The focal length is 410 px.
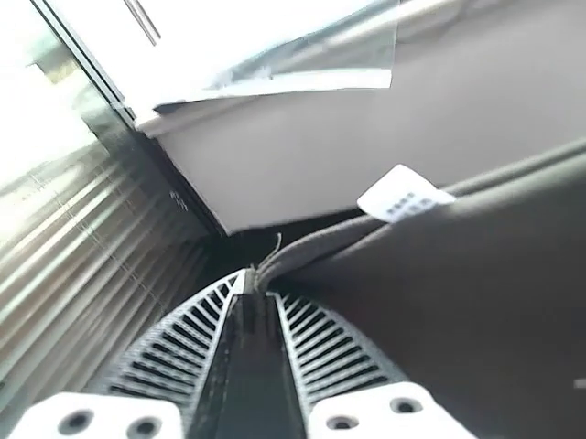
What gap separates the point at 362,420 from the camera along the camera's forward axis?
0.072 m

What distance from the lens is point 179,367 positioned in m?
0.090

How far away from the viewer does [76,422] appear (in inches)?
2.77

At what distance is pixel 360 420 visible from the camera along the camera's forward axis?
0.072 metres

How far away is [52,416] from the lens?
6.9 centimetres

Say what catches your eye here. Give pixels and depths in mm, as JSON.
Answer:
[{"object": "white mount", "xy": [366, 416], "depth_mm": 73}]

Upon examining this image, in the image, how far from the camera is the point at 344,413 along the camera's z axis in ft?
0.240

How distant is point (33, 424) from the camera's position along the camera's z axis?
0.068 meters

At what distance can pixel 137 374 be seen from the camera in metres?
0.086
